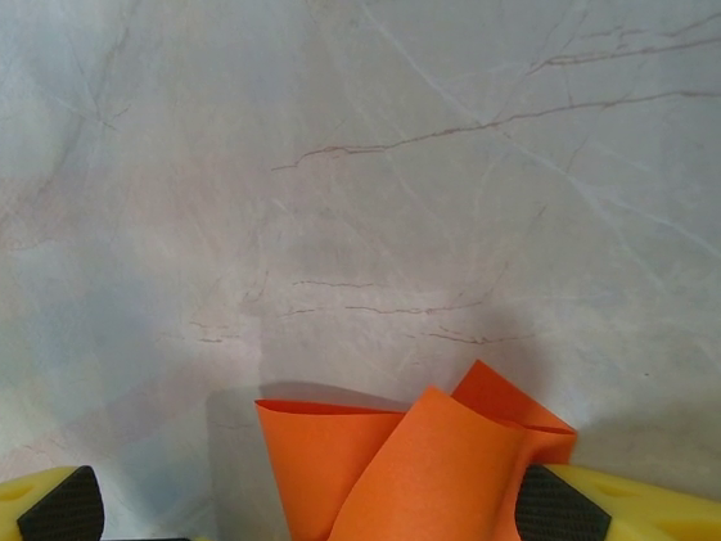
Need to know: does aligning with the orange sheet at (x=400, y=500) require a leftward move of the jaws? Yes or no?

No.

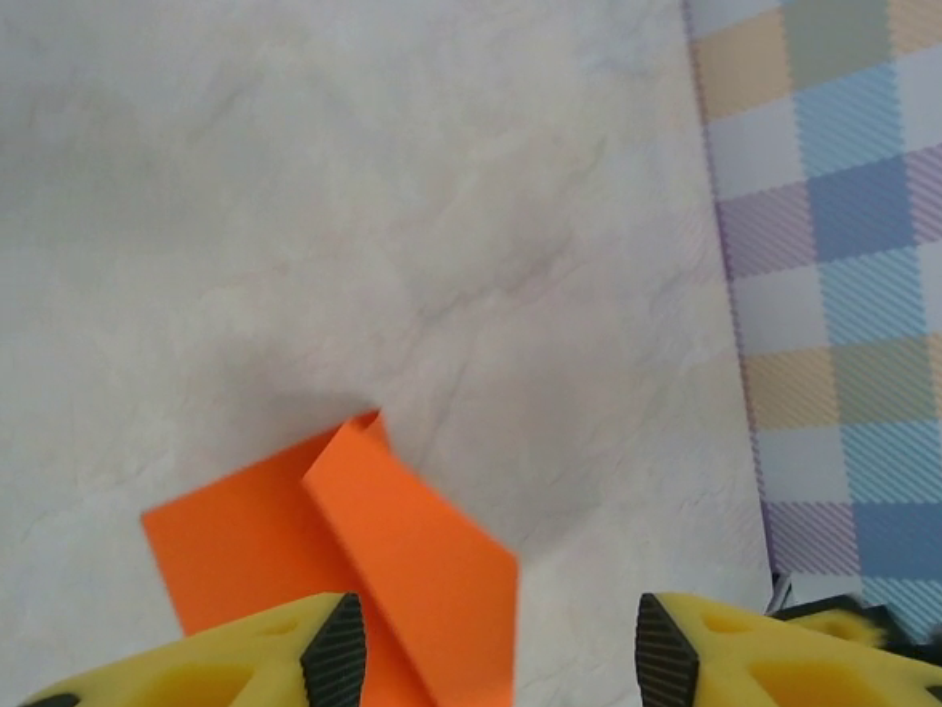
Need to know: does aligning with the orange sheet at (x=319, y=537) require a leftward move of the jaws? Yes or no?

Yes.

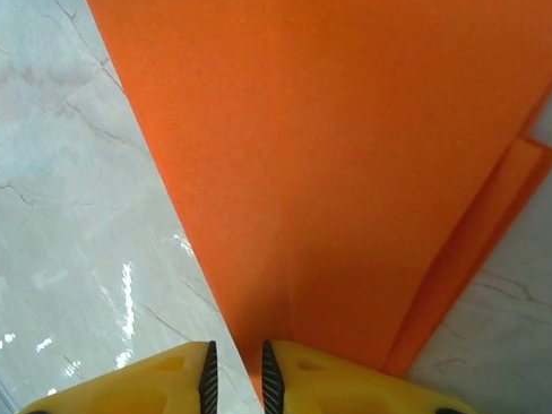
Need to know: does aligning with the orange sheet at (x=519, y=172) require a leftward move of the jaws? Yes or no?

No.

